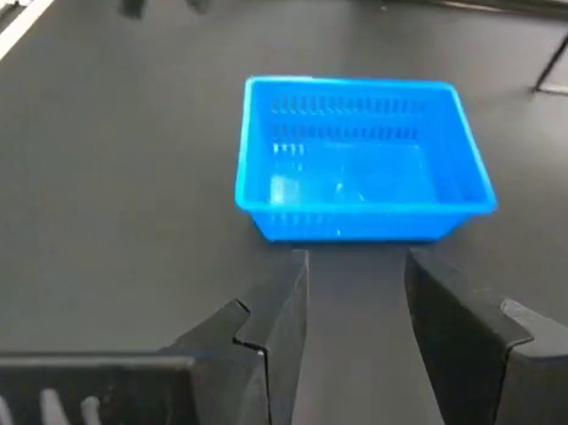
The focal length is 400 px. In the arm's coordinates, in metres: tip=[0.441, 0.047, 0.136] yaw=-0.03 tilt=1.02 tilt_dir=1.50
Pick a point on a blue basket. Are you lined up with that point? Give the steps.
Blue basket: at (362, 171)
Spot straight below the gripper: (331, 392)
Gap right in the image ≈ 0.023 m
Gap up in the image ≈ 0.159 m
Image right, in the arm's axes = (cos(yaw), sin(yaw)) = (cos(-0.03), sin(-0.03)) = (1.000, -0.030)
Image up, in the arm's axes = (-sin(yaw), cos(yaw)) = (0.030, 1.000)
Move = gap right · image right + gap up · image up = 0.023 · (1.000, -0.030) + 0.159 · (0.030, 1.000) = (0.028, 0.158) m
Goal = tip + move = (0.441, 0.047) + (0.028, 0.158) = (0.469, 0.205) m
Length of the move = √(0.028² + 0.158²) = 0.160 m
Lined up (within 0.02 m)? 0.160 ≥ 0.02, so no
